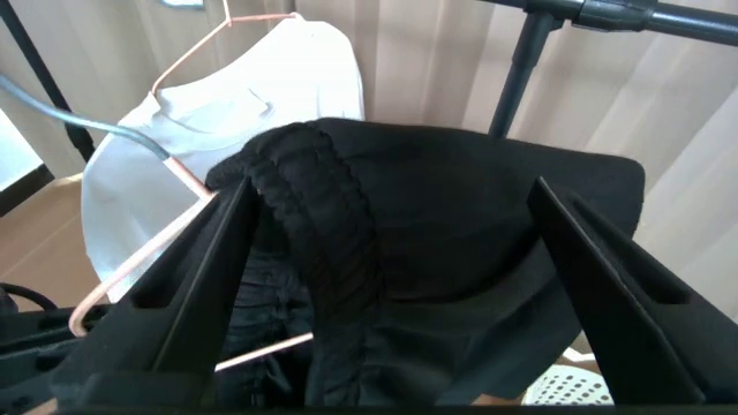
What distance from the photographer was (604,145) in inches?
22.58
